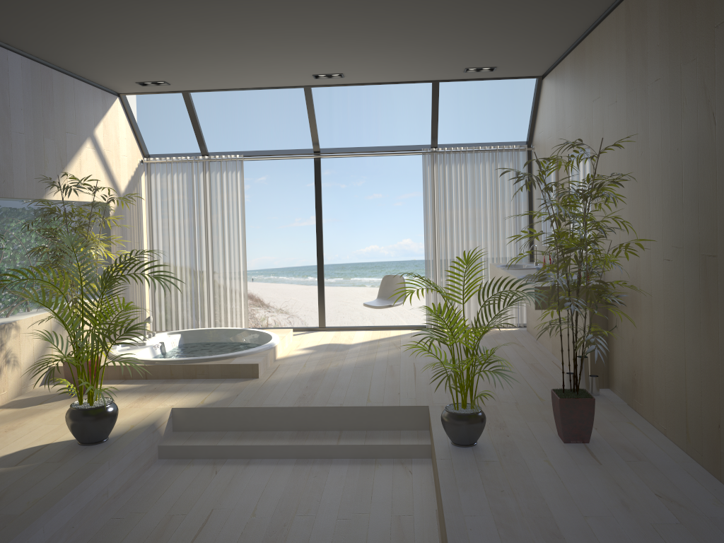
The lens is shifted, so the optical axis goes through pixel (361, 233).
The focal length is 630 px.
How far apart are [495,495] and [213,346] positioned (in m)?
4.26

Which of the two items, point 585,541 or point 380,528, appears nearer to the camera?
point 585,541

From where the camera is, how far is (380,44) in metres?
5.19

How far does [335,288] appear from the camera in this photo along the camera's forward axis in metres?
17.7

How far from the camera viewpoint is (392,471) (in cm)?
391

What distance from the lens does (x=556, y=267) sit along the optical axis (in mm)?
3543

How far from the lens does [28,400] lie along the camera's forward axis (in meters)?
4.78

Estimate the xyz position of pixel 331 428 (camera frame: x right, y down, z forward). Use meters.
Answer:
(-0.22, 1.37, 4.41)

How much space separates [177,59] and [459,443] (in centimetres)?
398

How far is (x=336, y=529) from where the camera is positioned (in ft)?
10.5

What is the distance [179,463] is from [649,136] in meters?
3.64

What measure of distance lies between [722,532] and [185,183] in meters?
6.27

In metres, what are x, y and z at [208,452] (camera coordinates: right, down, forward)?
(-1.03, 1.46, 4.19)

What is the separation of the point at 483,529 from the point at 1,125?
4.45 m

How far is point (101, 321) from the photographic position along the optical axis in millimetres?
3766

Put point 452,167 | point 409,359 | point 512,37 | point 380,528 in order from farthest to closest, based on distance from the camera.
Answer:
point 452,167 → point 409,359 → point 512,37 → point 380,528

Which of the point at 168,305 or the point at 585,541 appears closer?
the point at 585,541

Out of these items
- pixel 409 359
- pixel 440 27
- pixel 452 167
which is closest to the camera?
pixel 440 27

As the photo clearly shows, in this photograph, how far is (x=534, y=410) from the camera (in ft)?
13.8

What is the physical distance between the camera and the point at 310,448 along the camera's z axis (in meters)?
4.15

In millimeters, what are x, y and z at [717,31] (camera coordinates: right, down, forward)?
(1675, -953, 2945)

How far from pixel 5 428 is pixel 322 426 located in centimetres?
209

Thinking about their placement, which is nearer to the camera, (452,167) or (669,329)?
(669,329)
